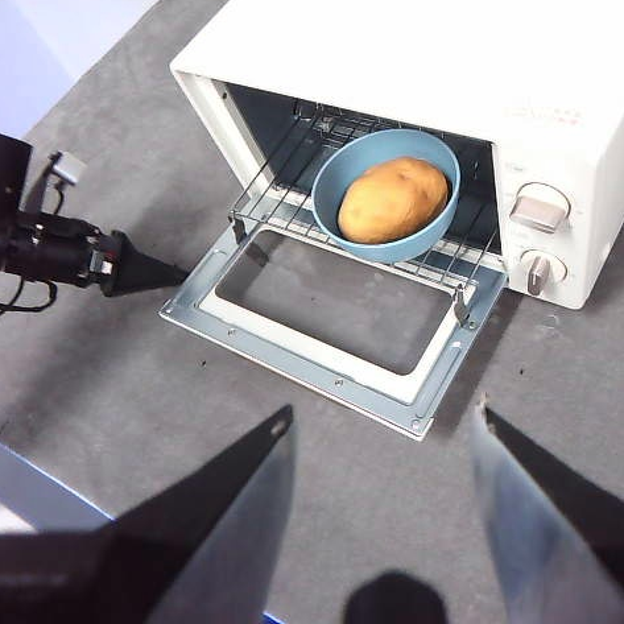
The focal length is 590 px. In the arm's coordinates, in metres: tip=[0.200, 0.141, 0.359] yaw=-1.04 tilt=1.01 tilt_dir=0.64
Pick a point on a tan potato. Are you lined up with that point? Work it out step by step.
Tan potato: pixel (392, 199)
Spot straight below the gripper: below the image
Error right in the image ≈ -0.028 m
Error up in the image ≈ 0.274 m
Image right, in the arm's axes = (cos(yaw), sin(yaw)) = (cos(-1.04), sin(-1.04)) = (0.506, -0.862)
Image up, in the arm's axes = (-sin(yaw), cos(yaw)) = (0.862, 0.506)
Move = error right × image right + error up × image up = -0.028 × (0.506, -0.862) + 0.274 × (0.862, 0.506) = (0.222, 0.163) m
Target = tip + move = (0.200, 0.141) + (0.222, 0.163) = (0.422, 0.304) m
Length of the move = √(0.222² + 0.163²) = 0.275 m
Lined up (within 0.02 m)? 0.275 ≥ 0.02, so no
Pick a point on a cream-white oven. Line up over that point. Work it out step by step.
Cream-white oven: pixel (480, 96)
Spot straight below the gripper: below the image
Error right in the image ≈ 0.041 m
Error up in the image ≈ 0.282 m
Image right, in the arm's axes = (cos(yaw), sin(yaw)) = (cos(-1.04), sin(-1.04)) = (0.506, -0.862)
Image up, in the arm's axes = (-sin(yaw), cos(yaw)) = (0.862, 0.506)
Move = error right × image right + error up × image up = 0.041 × (0.506, -0.862) + 0.282 × (0.862, 0.506) = (0.264, 0.107) m
Target = tip + move = (0.200, 0.141) + (0.264, 0.107) = (0.464, 0.248) m
Length of the move = √(0.264² + 0.107²) = 0.285 m
Lined up before the move (within 0.02 m)? 0.285 ≥ 0.02, so no
